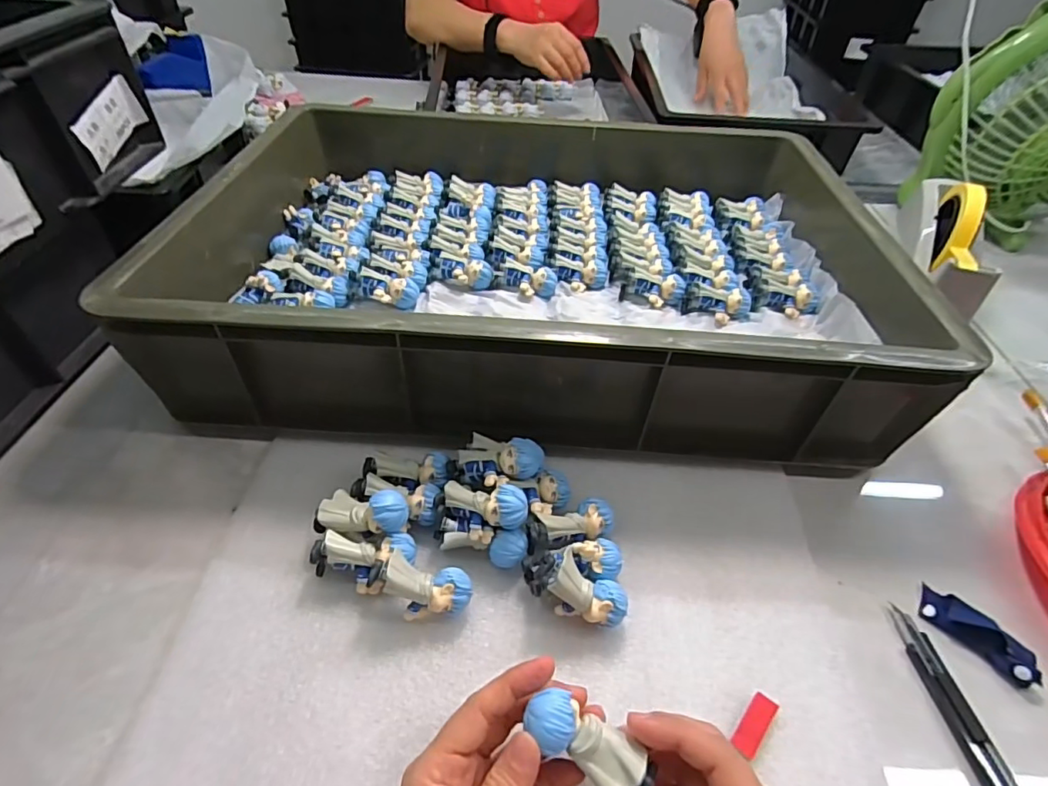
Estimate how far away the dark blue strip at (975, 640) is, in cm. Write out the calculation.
Edge pixels: (921, 593), (1042, 681)
Physical size ≈ 9.4 cm
Apparent size = √((1042 − 921)² + (681 − 593)²) = 150 px
Focal length ≈ 530 px
Depth = focal length × physical size / apparent size = 530 × 9.4 / 150 = 33.2 cm
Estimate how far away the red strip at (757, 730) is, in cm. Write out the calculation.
Edge pixels: (768, 696), (740, 753)
Physical size ≈ 3.5 cm
Apparent size = √((768 − 740)² + (753 − 696)²) = 64 px
Depth = focal length × physical size / apparent size = 530 × 3.5 / 64 = 29.0 cm
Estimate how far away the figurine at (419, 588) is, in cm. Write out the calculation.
Edge pixels: (370, 574), (468, 604)
Physical size ≈ 6.3 cm
Apparent size = √((468 − 370)² + (604 − 574)²) = 102 px
Depth = focal length × physical size / apparent size = 530 × 6.3 / 102 = 32.7 cm
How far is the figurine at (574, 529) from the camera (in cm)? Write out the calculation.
Edge pixels: (526, 527), (612, 525)
Physical size ≈ 5.9 cm
Apparent size = √((612 − 526)² + (527 − 525)²) = 86 px
Depth = focal length × physical size / apparent size = 530 × 5.9 / 86 = 36.4 cm
